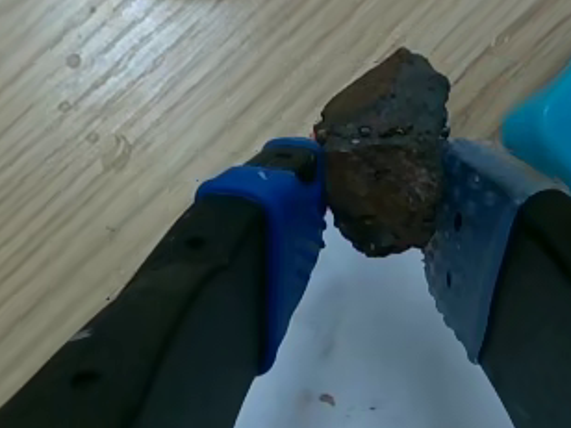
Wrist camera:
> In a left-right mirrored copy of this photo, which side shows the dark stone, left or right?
left
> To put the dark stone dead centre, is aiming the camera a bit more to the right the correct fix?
yes
